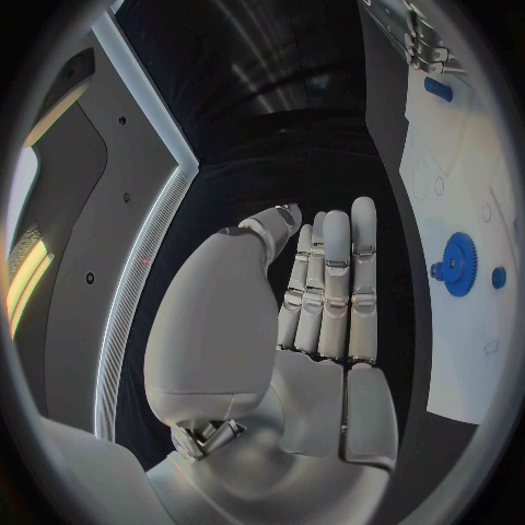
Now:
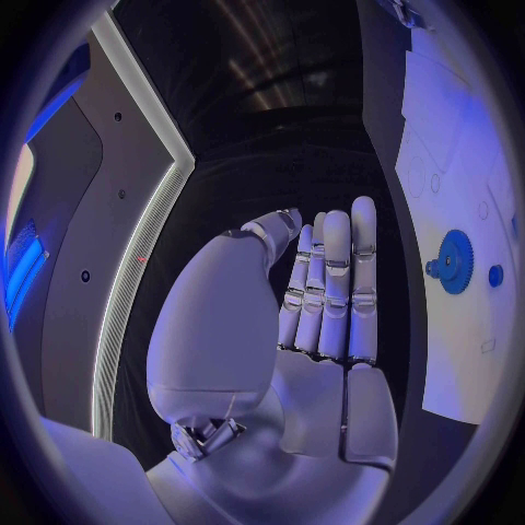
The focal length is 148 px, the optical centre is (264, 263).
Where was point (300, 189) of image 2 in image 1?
[304, 192]
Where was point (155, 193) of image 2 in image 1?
[160, 196]
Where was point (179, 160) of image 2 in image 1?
[184, 163]
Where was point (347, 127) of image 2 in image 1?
[350, 129]
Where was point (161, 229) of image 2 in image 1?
[165, 232]
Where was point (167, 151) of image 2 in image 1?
[172, 155]
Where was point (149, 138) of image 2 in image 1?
[153, 142]
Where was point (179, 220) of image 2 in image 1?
[184, 223]
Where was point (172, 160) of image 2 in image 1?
[176, 163]
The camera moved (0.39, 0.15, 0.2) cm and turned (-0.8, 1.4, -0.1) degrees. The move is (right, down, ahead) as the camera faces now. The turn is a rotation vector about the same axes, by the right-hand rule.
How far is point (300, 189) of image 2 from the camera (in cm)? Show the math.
Same point in image 1: (304, 192)
Lens distortion: too large to triangulate
Depth by eye ≈ 75.9 cm
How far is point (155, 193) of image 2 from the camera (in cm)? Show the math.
Same point in image 1: (160, 196)
Lens distortion: too large to triangulate
Depth by eye ≈ 111.2 cm
